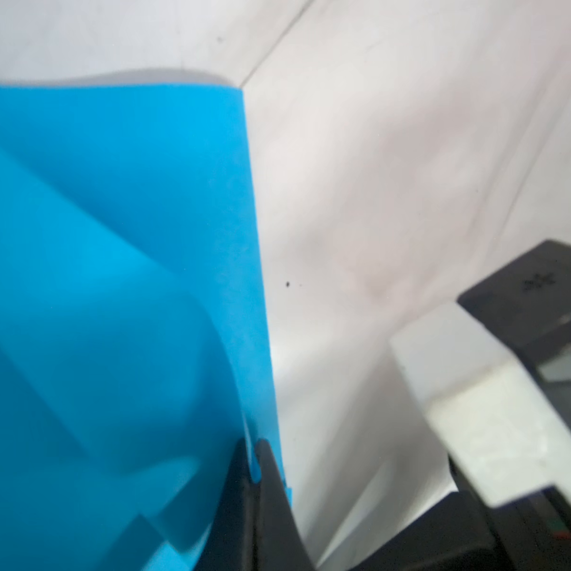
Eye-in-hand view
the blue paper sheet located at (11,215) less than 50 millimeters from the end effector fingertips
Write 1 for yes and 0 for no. 0
